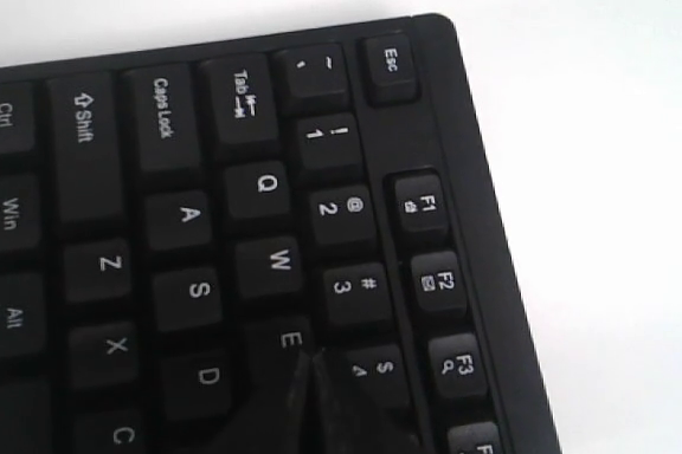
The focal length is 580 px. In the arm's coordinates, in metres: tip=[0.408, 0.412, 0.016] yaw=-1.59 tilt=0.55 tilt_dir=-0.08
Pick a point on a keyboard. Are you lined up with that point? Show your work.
Keyboard: pixel (154, 224)
Going straight down, the gripper lands at: (307, 421)
Gap right in the picture: about -0.036 m
Gap up in the picture: about 0.043 m
Picture right, in the arm's axes = (cos(yaw), sin(yaw)) = (cos(-1.59), sin(-1.59)) = (-0.019, -1.000)
Picture up, in the arm's axes = (-sin(yaw), cos(yaw)) = (1.000, -0.019)
Move = gap right * picture right + gap up * picture up = -0.036 * (-0.019, -1.000) + 0.043 * (1.000, -0.019) = (0.044, 0.035) m
Target = tip + move = (0.408, 0.412) + (0.044, 0.035) = (0.452, 0.447) m
Distance to move = sqrt(0.044^2 + 0.035^2) = 0.056 m
Lined up (within 0.02 m)? 0.056 >= 0.02, so no
